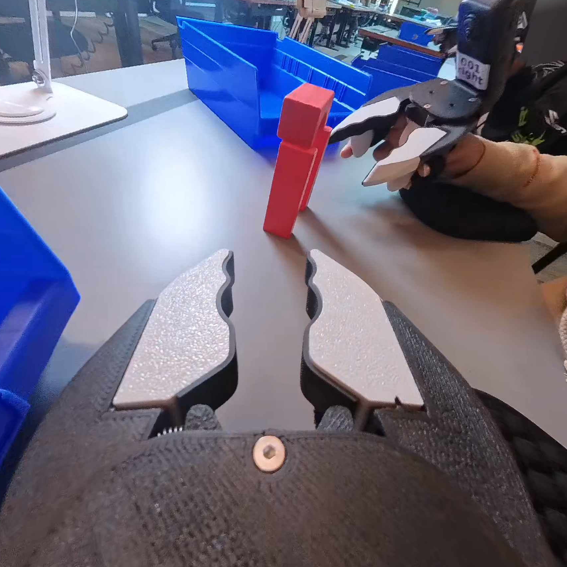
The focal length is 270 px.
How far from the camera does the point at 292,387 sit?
0.597ft

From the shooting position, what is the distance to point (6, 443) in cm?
11.0

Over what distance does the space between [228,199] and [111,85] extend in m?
0.375

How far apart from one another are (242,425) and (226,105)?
441 millimetres

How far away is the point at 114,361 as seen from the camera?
2.75 inches

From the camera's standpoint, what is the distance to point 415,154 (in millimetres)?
263

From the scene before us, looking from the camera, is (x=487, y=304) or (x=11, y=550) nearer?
(x=11, y=550)

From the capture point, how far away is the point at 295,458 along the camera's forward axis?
5.1cm

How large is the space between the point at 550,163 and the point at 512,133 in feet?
2.417

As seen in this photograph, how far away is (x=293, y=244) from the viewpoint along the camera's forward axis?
273 mm

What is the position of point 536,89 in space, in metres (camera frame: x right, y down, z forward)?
(0.756, -0.587, 0.814)

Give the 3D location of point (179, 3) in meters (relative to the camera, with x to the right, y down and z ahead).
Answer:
(-1.225, -3.259, 2.880)

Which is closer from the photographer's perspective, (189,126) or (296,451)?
(296,451)

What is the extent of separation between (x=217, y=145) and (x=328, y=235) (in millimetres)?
224

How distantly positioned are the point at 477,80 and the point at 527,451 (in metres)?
0.323

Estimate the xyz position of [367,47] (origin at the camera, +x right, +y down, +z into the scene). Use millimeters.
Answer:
(743, -2126, 2331)

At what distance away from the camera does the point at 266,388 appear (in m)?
0.177

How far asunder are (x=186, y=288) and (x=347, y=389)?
0.064 m

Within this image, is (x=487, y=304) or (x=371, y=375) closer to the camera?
(x=371, y=375)

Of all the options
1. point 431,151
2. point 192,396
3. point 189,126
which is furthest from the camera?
point 189,126

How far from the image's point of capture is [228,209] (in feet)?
0.945

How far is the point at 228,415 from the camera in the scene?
16.2 cm

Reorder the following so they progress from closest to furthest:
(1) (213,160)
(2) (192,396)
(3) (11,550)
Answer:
1. (3) (11,550)
2. (2) (192,396)
3. (1) (213,160)
